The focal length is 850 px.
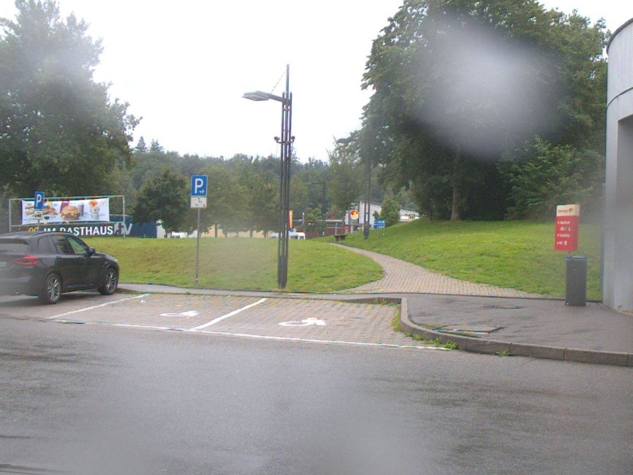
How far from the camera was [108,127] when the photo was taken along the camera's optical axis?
5378cm

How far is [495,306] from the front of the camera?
16.9 m

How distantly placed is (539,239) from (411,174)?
1985cm

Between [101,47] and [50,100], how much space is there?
22.4 feet

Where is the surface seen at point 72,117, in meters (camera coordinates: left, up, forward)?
(14.82, 7.00, 52.14)

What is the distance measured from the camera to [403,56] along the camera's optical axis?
41.1 m

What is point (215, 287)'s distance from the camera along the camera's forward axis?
2425cm

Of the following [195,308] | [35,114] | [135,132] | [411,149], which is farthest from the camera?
[35,114]

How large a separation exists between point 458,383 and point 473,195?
41.1m

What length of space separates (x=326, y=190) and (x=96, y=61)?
2685 cm

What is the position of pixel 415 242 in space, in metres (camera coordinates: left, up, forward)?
(-4.42, -0.20, 37.61)

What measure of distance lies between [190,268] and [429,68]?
2005cm

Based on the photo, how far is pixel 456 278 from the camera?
78.2 ft

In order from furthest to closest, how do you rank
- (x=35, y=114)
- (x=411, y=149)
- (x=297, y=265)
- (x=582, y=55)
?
(x=35, y=114), (x=411, y=149), (x=582, y=55), (x=297, y=265)

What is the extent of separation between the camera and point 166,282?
25.9m

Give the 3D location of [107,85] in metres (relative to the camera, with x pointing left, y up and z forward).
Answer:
(15.56, 10.75, 63.61)

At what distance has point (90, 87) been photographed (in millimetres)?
56432

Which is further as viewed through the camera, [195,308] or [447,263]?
[447,263]

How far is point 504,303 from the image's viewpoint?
17511mm

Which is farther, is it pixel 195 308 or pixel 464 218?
pixel 464 218

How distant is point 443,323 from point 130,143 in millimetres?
44230

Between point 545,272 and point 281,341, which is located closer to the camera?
point 281,341

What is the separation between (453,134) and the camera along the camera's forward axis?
144 ft
